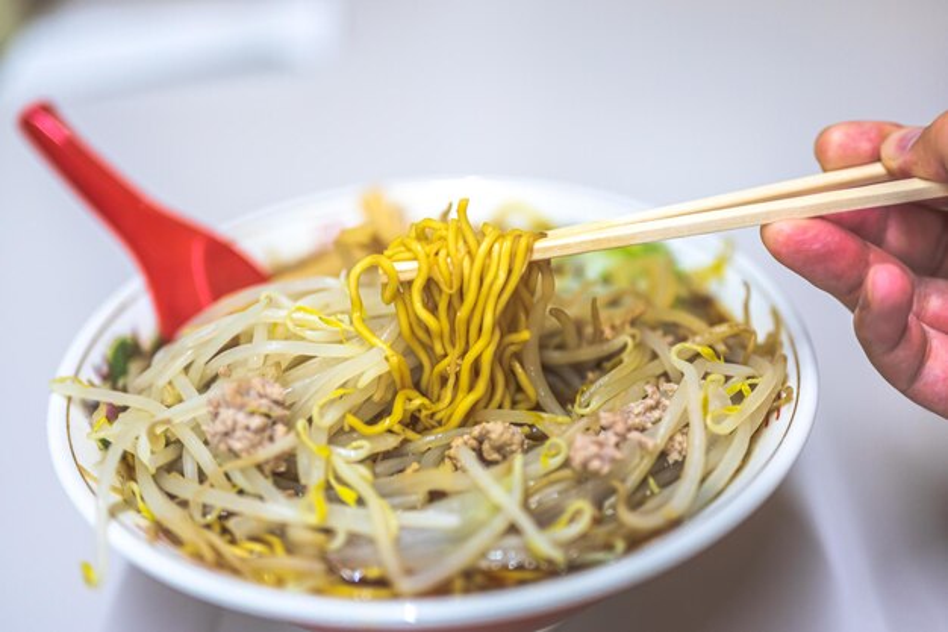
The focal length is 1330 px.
Seen from the camera, the red plastic spoon lies at a depth of 43.3 centimeters.
Seen from the camera, the wooden chopstick at <744, 196> lies at a depth of 35.8 centimeters.
Seen from the camera, the surface at <851, 441> lies at a depth of 42.0 centimeters.
Seen from the camera, the surface at <664, 399> lies at a depth of 34.8 centimeters.
Seen from the camera, the surface at <311, 443> lies at a depth of 32.9 centimeters.
Seen from the camera, the surface at <383, 388> lies at a depth of 35.0 centimeters.
The straight-line distance between the surface at <311, 443> and the wooden chopstick at <744, 196> is 13.3 centimeters.
